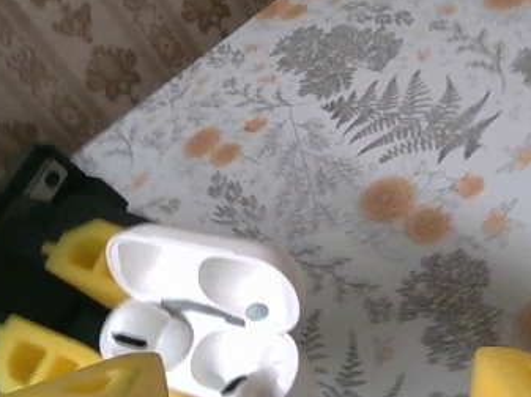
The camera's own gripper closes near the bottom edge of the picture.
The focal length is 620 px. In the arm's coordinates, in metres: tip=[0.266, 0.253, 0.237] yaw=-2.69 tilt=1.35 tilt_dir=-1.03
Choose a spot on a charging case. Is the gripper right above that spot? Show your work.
Charging case: pixel (232, 293)
Spot straight below the gripper: below the image
Offset right in the image: about -0.035 m
Offset up in the image: about 0.049 m
Image right, in the arm's axes = (cos(yaw), sin(yaw)) = (cos(-2.69), sin(-2.69)) = (-0.900, -0.436)
Image up, in the arm's axes = (-sin(yaw), cos(yaw)) = (0.436, -0.900)
Move = offset right * image right + offset up * image up = -0.035 * (-0.900, -0.436) + 0.049 * (0.436, -0.900) = (0.053, -0.029) m
Goal = tip + move = (0.266, 0.253) + (0.053, -0.029) = (0.319, 0.224) m
Distance to move = sqrt(0.053^2 + (-0.029)^2) = 0.060 m
Lined up (within 0.02 m)? 0.060 >= 0.02, so no
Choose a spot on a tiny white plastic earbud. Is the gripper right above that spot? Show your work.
Tiny white plastic earbud: pixel (137, 326)
Spot straight below the gripper: below the image
Offset right in the image: about -0.061 m
Offset up in the image: about 0.045 m
Image right, in the arm's axes = (cos(yaw), sin(yaw)) = (cos(-2.69), sin(-2.69)) = (-0.900, -0.436)
Image up, in the arm's axes = (-sin(yaw), cos(yaw)) = (0.436, -0.900)
Move = offset right * image right + offset up * image up = -0.061 * (-0.900, -0.436) + 0.045 * (0.436, -0.900) = (0.075, -0.014) m
Goal = tip + move = (0.266, 0.253) + (0.075, -0.014) = (0.341, 0.239) m
Distance to move = sqrt(0.075^2 + (-0.014)^2) = 0.076 m
Lined up (within 0.02 m)? 0.076 >= 0.02, so no
